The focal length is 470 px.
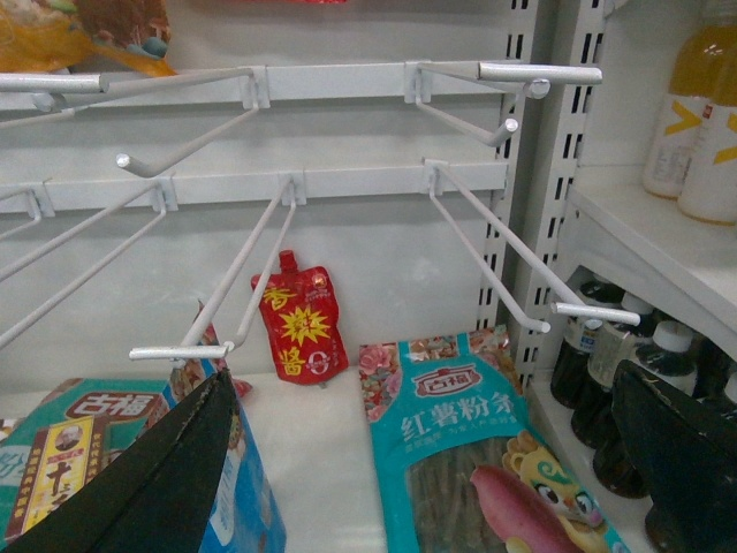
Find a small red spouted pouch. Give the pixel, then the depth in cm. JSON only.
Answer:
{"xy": [301, 326], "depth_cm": 56.8}

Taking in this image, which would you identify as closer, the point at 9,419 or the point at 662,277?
the point at 662,277

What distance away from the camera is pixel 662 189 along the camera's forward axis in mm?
479

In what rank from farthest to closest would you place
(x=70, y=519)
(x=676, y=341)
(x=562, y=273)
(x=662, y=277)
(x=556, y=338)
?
1. (x=556, y=338)
2. (x=562, y=273)
3. (x=676, y=341)
4. (x=662, y=277)
5. (x=70, y=519)

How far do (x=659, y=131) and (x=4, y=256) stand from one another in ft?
2.284

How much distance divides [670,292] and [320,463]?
367 millimetres

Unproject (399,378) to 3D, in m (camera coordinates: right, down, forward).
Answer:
(0.024, 0.110, 0.567)

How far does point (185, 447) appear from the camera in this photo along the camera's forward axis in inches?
3.05

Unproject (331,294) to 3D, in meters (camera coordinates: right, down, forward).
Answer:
(-0.058, 0.007, 0.562)

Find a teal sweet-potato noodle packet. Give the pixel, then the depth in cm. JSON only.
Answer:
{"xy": [484, 462], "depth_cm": 43.0}

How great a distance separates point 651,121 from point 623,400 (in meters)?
0.516

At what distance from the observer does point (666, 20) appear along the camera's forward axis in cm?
45.2

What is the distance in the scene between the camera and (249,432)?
392 mm

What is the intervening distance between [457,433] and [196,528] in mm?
408

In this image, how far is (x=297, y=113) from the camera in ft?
1.486

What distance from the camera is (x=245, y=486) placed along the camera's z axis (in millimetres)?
361

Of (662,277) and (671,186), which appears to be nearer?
(662,277)

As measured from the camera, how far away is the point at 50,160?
0.452m

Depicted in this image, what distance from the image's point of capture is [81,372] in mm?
592
